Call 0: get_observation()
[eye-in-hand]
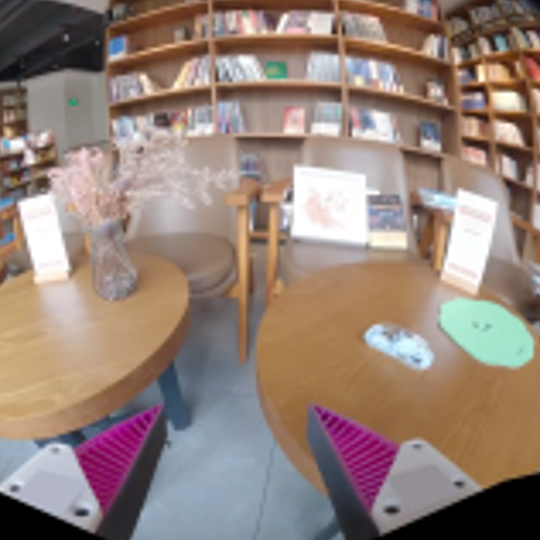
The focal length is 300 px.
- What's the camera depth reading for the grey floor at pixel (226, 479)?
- 67.5cm
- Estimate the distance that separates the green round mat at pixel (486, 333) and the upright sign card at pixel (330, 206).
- 78.7cm
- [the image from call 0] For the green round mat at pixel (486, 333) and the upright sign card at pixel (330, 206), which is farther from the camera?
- the upright sign card
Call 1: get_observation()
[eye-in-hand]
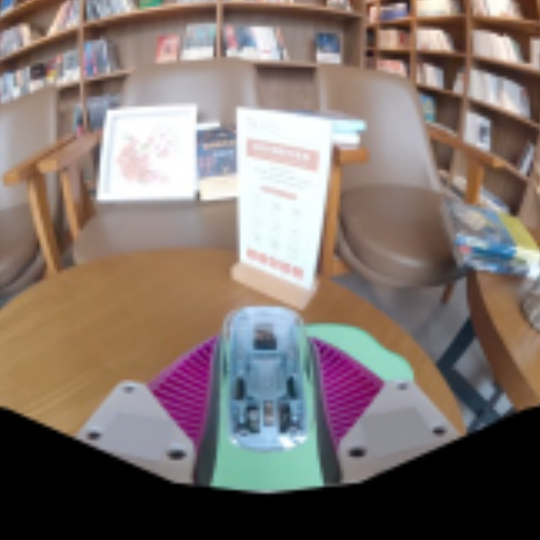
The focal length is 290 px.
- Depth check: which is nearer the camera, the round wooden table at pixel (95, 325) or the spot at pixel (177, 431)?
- the spot at pixel (177, 431)
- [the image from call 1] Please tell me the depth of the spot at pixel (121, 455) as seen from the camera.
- 6.2cm
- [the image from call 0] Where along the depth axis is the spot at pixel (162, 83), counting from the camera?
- 195.9cm
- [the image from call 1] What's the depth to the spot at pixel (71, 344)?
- 27.6cm
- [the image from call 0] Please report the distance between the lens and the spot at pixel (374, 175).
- 115.3cm
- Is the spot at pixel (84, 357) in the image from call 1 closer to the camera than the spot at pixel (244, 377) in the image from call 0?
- yes
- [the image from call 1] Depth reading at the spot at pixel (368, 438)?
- 7.4cm
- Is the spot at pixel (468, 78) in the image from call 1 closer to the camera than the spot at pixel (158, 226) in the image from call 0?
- no
